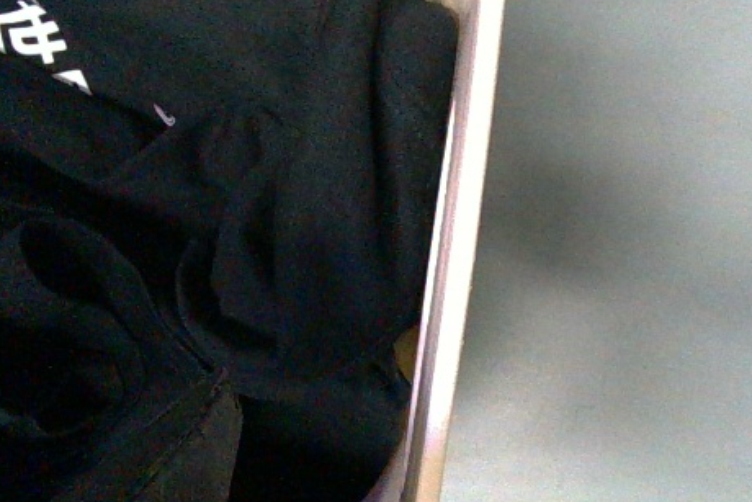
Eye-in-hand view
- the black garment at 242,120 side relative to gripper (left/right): Left.
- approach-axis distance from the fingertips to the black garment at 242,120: 0.18 meters.
